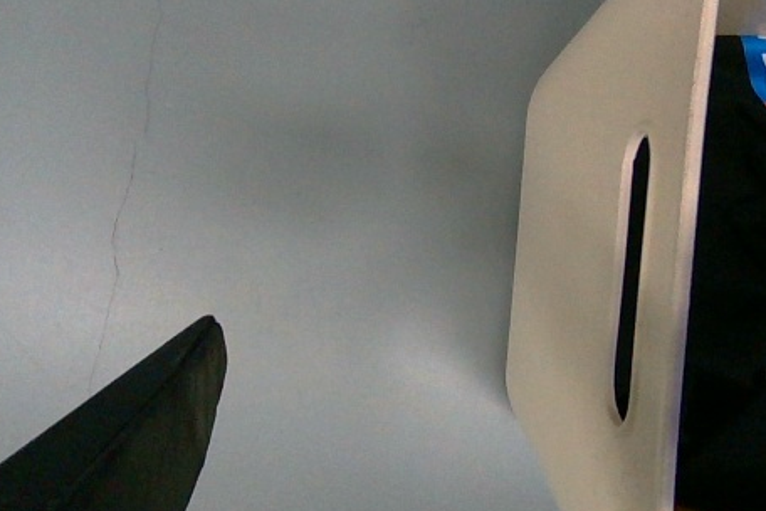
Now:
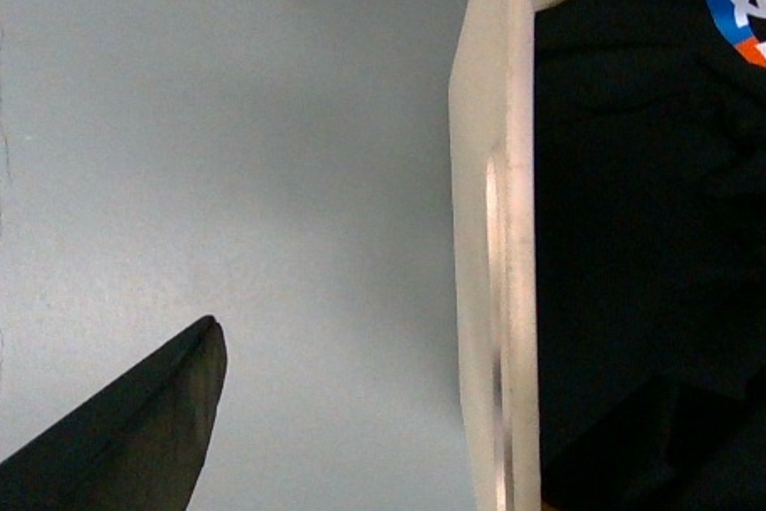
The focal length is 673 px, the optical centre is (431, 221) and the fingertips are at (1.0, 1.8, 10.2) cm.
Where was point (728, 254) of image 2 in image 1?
[745, 269]
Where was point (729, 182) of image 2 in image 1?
[752, 211]
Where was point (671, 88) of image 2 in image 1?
[713, 130]
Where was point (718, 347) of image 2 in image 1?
[731, 344]
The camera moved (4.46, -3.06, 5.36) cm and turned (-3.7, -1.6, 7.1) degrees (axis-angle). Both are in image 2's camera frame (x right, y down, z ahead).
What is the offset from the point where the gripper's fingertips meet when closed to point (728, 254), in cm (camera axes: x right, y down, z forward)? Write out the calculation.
Match in image 1: (745, 269)
Lens distortion: small
Corrected for the turn = (745, 269) rotated by (3.7, 1.6, -7.1) degrees = (769, 185)
Disparity in y = 185 − 254 = -69 px
Pixels from centre = 185 − 221 = -36 px
Depth = (focal length × move down − pixels from centre × move ahead) / disparity = (673 × (-3.06) − (-36) × 5.36) / (-69) = (-2059.38 − (-192.96)) / (-69) = -1866.42 / (-69) = 27.0 cm
Right of the camera = (x − centre x) × depth / focal length = (728 − 431) × 27.0 / 673 = 11.9 cm
Down from the camera = (y − centre y) × depth / focal length = (254 − 221) × 27.0 / 673 = 1.3 cm
Offset = (right, down, depth) − fingertips = (11.9, 1.3, 27.0) − (1.0, 1.8, 10.2) = (10.9, -0.5, 16.8) cm
Is that point where the fingertips would close? no
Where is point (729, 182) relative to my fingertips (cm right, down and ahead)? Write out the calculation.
Match in image 1: (752, 211)
Lens distortion: small
Corrected for the turn = (752, 211) rotated by (3.7, 1.6, -7.1) degrees = (771, 125)
Disparity in y = 125 − 182 = -57 px
Pixels from centre = 125 − 221 = -96 px
Depth = (focal length × move down − pixels from centre × move ahead) / disparity = (673 × (-3.06) − (-96) × 5.36) / (-57) = (-2059.38 − (-514.56)) / (-57) = -1544.82 / (-57) = 27.1 cm
Right of the camera = (x − centre x) × depth / focal length = (729 − 431) × 27.1 / 673 = 12.0 cm
Down from the camera = (y − centre y) × depth / focal length = (182 − 221) × 27.1 / 673 = -1.6 cm
Offset = (right, down, depth) − fingertips = (12.0, -1.6, 27.1) − (1.0, 1.8, 10.2) = (11.0, -3.4, 16.9) cm
Is that point where the fingertips would close? no
